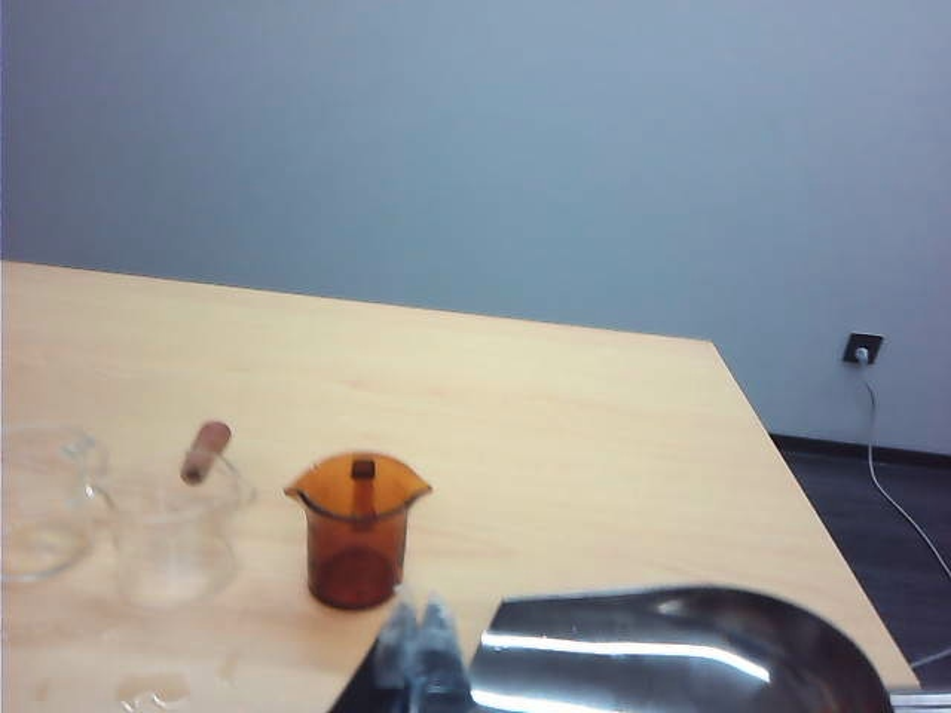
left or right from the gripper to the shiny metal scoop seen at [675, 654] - Right.
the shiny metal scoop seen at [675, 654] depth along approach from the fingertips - 12.6 cm.
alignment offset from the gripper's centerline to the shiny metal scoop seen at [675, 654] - 9.1 cm to the right and 18.8 cm down.
